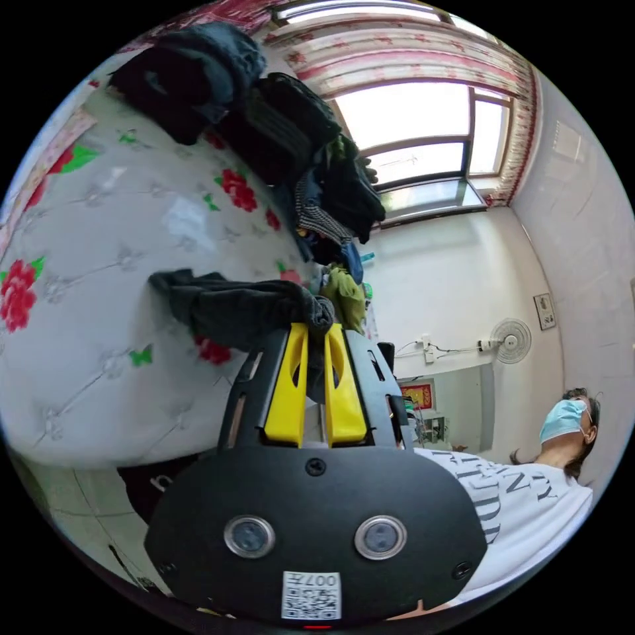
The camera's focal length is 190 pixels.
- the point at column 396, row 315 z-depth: 2.18 meters.
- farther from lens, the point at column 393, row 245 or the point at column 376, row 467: The point at column 393, row 245.
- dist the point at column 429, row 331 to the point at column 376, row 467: 2.32 meters.
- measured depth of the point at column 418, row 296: 2.05 meters.
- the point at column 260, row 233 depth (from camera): 0.49 meters.
